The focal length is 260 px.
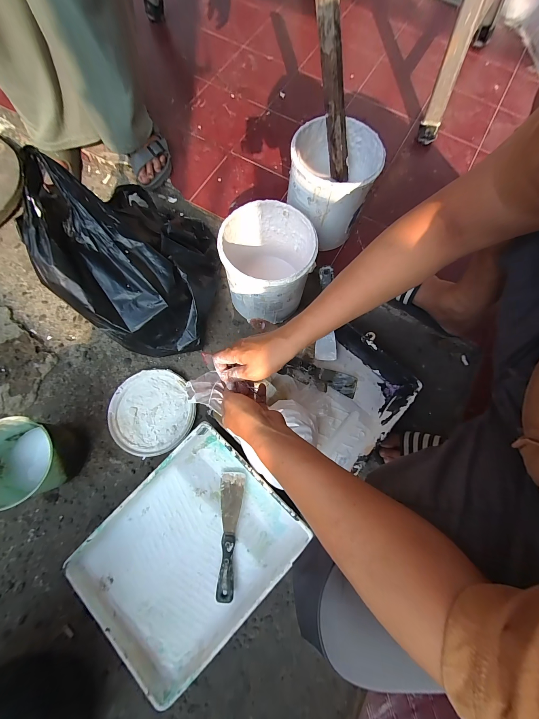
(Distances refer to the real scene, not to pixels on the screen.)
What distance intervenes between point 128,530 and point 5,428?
0.286 metres

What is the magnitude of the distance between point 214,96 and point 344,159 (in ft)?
1.840

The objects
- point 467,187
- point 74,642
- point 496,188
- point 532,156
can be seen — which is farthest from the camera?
point 74,642

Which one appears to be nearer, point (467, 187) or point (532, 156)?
point (532, 156)

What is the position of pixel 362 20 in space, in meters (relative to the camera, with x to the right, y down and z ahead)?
(0.336, -1.220, 0.954)

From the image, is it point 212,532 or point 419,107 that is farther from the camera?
point 419,107

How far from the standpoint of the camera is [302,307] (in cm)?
65.8

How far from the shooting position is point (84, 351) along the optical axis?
62.0 cm

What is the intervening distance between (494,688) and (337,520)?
4.52 inches

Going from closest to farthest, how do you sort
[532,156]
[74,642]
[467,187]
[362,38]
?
1. [532,156]
2. [467,187]
3. [74,642]
4. [362,38]

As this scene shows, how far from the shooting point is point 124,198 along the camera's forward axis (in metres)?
0.619

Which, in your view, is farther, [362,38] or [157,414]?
[362,38]

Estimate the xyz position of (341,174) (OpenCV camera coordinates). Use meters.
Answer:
(0.158, -0.407, 0.583)

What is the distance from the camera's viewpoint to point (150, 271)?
0.517 m

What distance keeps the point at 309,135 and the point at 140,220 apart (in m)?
0.394

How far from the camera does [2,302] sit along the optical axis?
25.64 inches

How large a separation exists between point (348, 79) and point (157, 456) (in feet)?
4.076

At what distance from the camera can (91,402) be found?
58.6cm

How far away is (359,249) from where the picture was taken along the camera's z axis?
684 millimetres

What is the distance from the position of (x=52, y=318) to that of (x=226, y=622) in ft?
2.425

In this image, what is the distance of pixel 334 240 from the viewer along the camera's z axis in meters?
0.642

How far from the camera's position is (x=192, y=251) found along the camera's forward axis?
57.1 cm

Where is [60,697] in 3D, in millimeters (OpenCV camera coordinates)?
(-315, 511, 400)
